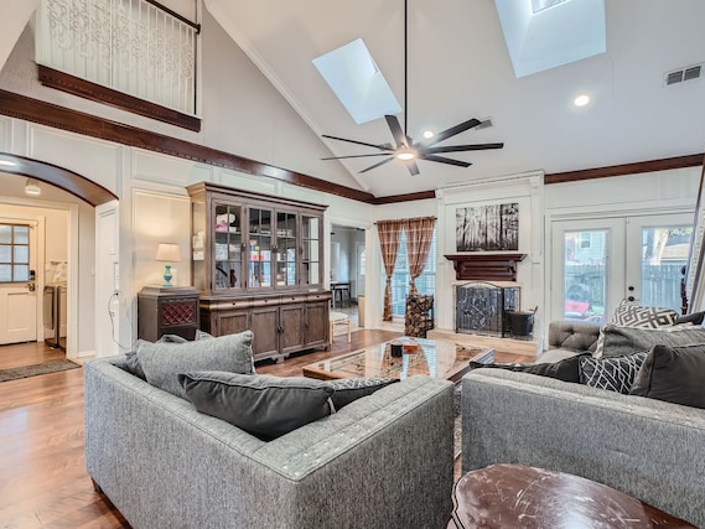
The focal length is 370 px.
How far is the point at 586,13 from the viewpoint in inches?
146

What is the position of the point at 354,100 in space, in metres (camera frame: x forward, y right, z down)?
(5.32, 0.04, -2.33)

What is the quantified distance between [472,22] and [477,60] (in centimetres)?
43

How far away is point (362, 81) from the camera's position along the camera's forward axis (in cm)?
523

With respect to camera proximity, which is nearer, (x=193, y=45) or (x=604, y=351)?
(x=604, y=351)

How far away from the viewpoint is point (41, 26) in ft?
11.3

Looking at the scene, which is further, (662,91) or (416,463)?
(662,91)

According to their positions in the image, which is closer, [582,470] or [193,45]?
[582,470]

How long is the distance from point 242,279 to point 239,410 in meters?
3.62

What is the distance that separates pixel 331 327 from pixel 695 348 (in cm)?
487

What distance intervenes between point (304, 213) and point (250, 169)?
952 mm

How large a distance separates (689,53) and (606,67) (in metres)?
0.67

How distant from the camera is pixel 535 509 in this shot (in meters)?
0.91

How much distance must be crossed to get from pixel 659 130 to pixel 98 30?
636cm

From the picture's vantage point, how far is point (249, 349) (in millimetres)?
1633

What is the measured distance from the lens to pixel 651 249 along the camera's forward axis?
16.5ft

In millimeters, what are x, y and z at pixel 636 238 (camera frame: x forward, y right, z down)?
(5076, 3842, -352)

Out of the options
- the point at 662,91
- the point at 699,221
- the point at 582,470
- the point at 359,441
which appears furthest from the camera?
the point at 662,91

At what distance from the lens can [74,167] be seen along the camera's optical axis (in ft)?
12.1

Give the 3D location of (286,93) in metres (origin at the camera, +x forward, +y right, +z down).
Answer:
(5.51, -0.97, -2.51)

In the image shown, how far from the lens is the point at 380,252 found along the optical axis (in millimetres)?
7356

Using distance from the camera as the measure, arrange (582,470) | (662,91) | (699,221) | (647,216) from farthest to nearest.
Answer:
(647,216)
(662,91)
(699,221)
(582,470)

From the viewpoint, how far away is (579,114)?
180 inches
